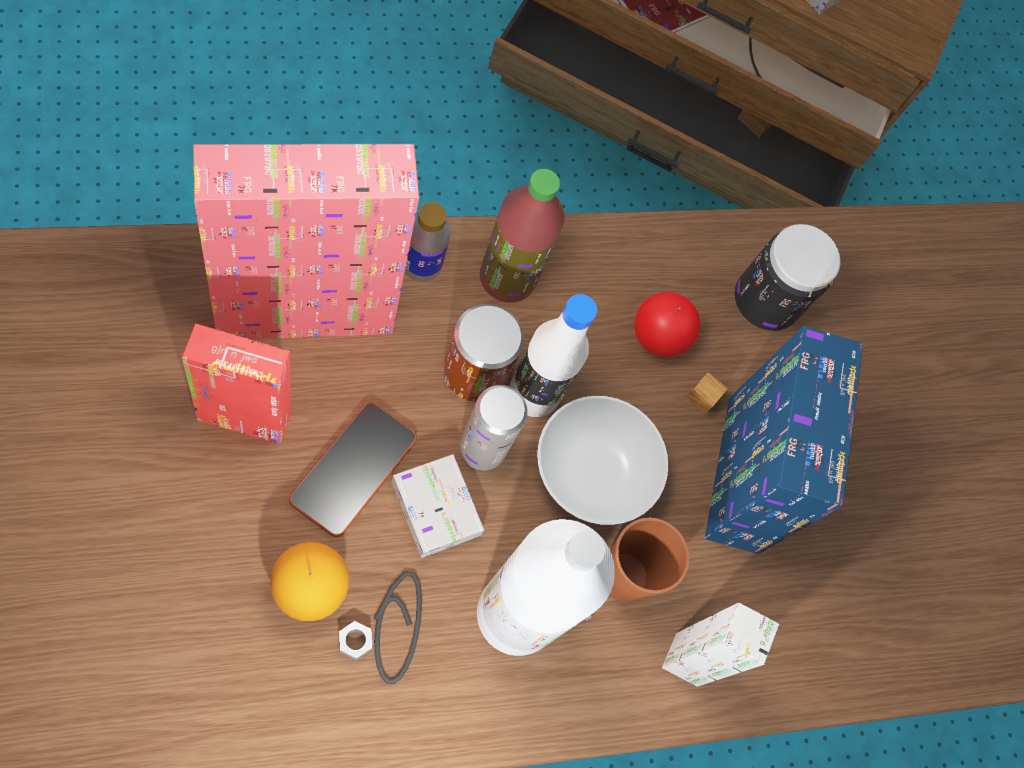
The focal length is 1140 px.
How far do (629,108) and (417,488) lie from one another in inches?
48.95

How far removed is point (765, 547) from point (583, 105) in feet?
4.129

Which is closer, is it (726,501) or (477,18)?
(726,501)

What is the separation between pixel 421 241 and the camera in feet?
4.069

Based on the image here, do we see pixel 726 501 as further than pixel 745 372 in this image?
No

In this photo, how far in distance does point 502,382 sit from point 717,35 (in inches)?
52.59

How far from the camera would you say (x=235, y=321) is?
47.68 inches

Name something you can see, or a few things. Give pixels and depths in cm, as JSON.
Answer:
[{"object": "box", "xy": [721, 645], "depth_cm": 104.6}]

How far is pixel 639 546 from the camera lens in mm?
1218

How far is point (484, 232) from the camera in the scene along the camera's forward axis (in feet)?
4.459

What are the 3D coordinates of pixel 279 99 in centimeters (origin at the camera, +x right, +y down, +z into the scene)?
(-49.8, -61.0, 243.8)

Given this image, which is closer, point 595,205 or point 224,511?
point 224,511

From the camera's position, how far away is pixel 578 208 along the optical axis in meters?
2.473

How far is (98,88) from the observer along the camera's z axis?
93.38 inches

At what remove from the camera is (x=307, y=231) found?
104.3 centimetres

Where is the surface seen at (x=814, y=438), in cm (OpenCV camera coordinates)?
(29.2, 5.3, 109.6)

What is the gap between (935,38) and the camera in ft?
6.974

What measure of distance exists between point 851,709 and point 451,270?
2.172 ft
